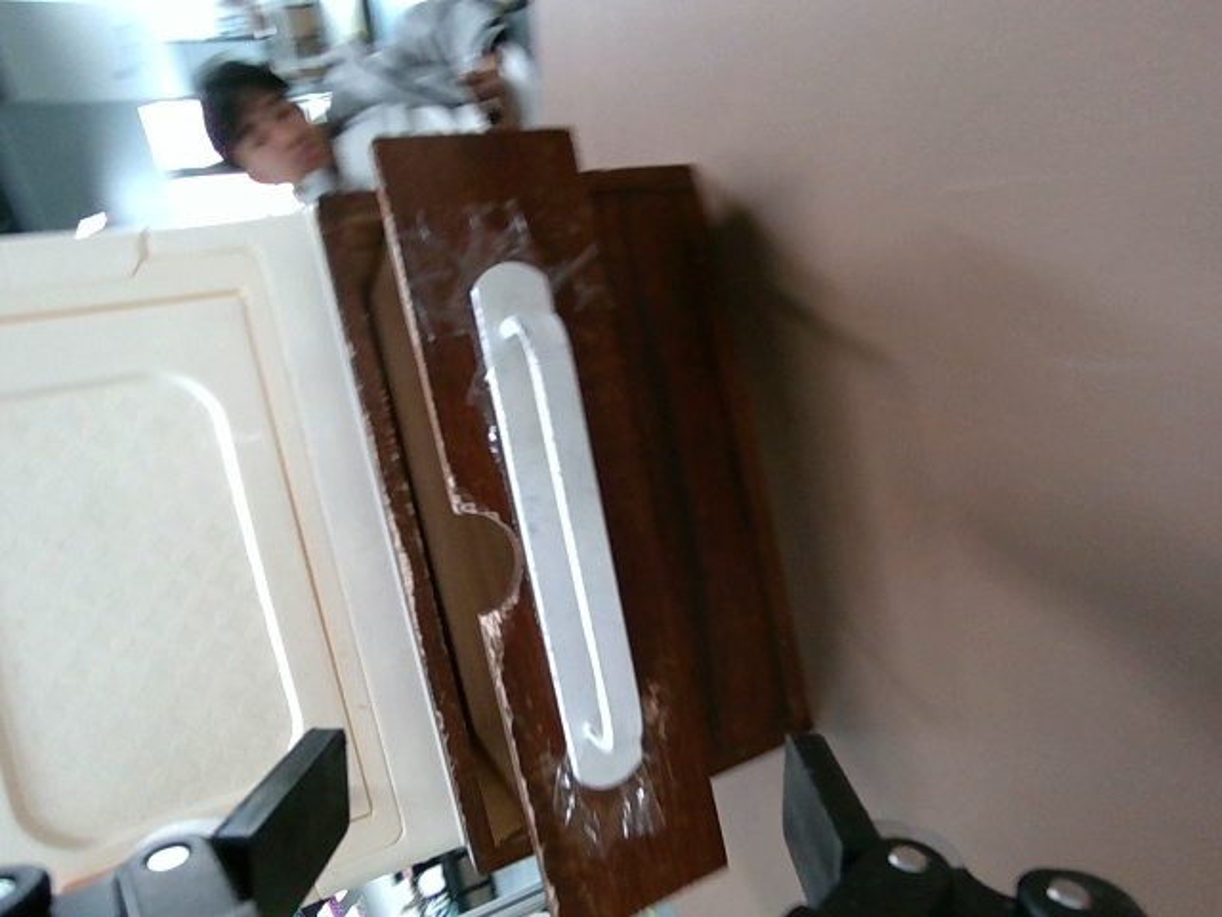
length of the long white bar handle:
0.22 meters
